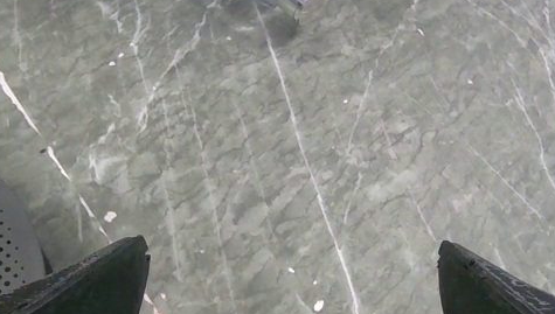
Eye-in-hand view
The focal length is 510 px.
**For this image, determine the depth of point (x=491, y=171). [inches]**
About 16.2 in from the camera.

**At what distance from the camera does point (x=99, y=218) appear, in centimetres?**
31.7 cm or so.

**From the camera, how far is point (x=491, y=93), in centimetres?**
Estimated at 46.2 cm.

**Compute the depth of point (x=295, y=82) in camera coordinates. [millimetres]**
412 mm, roughly.

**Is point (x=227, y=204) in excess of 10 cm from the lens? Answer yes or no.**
Yes.

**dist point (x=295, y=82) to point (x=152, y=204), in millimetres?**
roughly 155 mm

